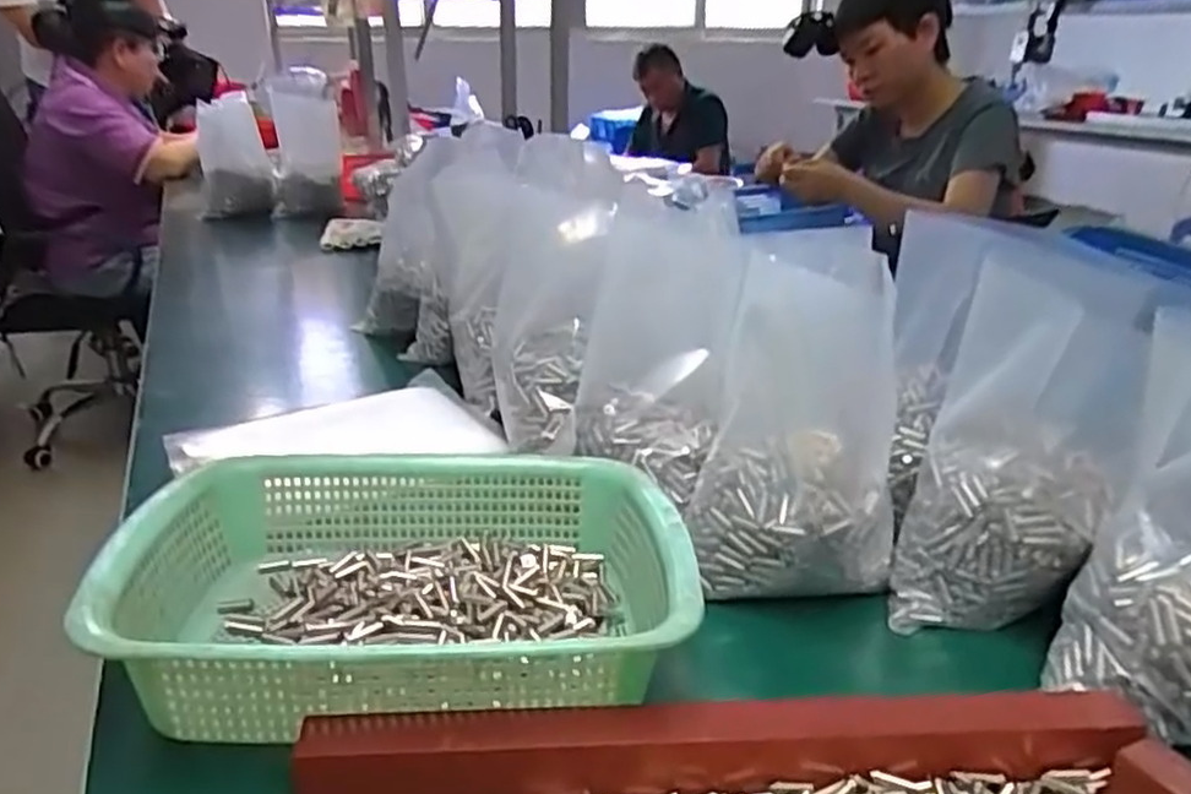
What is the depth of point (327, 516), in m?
0.427
